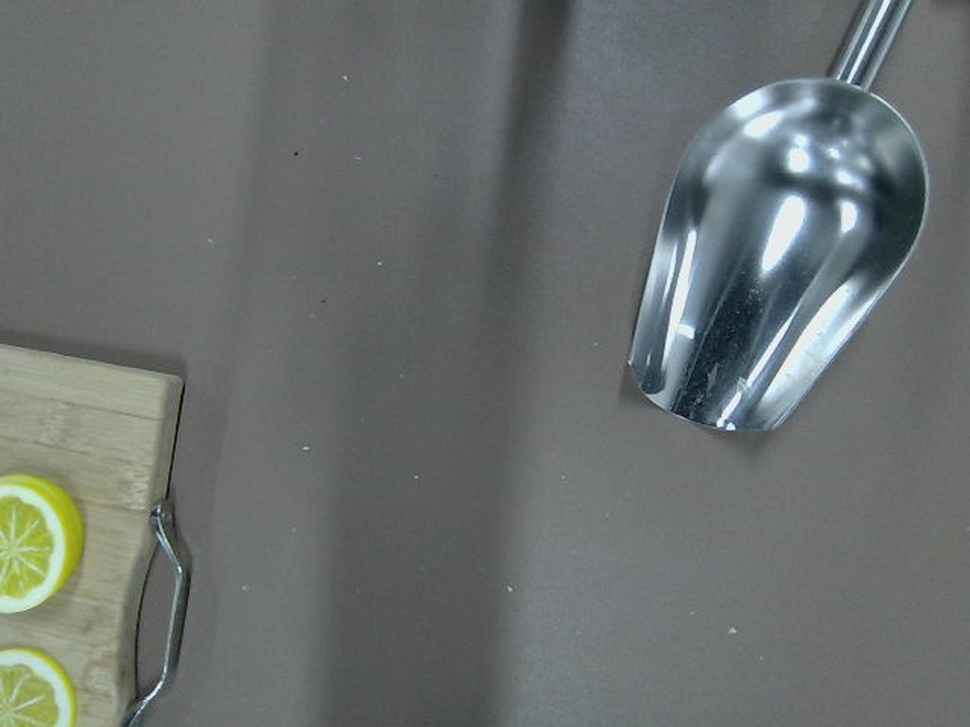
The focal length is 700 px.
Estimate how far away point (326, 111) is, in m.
0.340
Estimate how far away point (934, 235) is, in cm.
31.2
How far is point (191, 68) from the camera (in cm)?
34.7
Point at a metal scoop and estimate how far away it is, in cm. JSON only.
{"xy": [781, 256], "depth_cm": 29.4}
